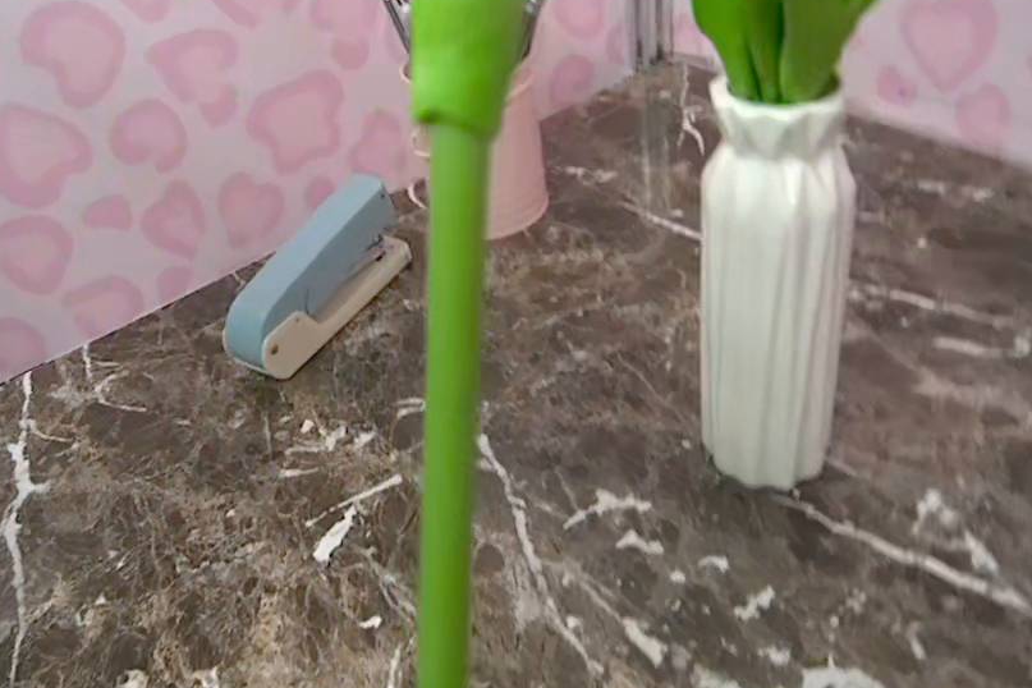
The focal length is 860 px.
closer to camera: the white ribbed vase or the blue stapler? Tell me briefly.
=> Should be the white ribbed vase.
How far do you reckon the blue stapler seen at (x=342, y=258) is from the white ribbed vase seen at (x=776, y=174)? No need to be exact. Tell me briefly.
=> Around 12 inches.
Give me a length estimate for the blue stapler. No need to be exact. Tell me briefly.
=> Best guess, 6 inches.
